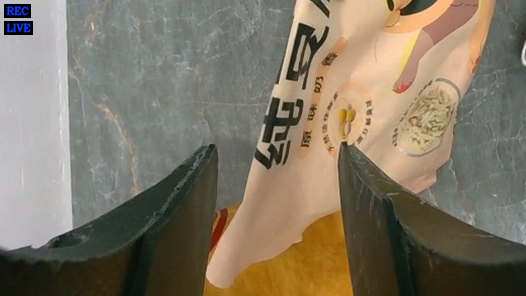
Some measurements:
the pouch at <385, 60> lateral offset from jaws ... 0.052 m right
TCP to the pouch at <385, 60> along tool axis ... 0.073 m
